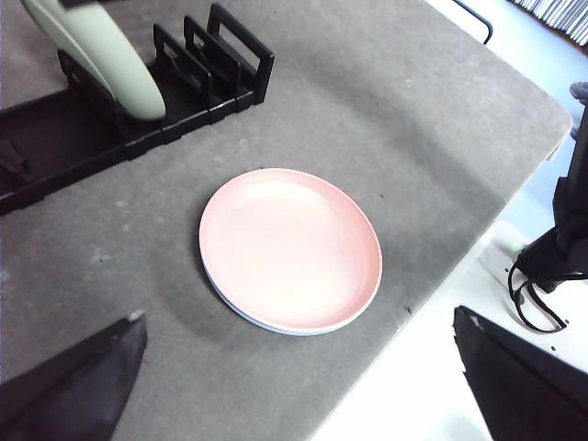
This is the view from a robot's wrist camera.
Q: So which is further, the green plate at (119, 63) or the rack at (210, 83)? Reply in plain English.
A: Of the green plate at (119, 63) and the rack at (210, 83), the one farther from the camera is the rack.
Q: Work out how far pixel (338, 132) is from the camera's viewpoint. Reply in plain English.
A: Looking through the camera, pixel (338, 132) is about 0.610 metres away.
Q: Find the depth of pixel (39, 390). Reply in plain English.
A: In camera coordinates, pixel (39, 390) has a depth of 0.081 metres.
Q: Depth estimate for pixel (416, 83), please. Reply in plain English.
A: The camera is separated from pixel (416, 83) by 0.734 metres.
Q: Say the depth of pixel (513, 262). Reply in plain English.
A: From where the picture was taken, pixel (513, 262) is about 0.564 metres away.
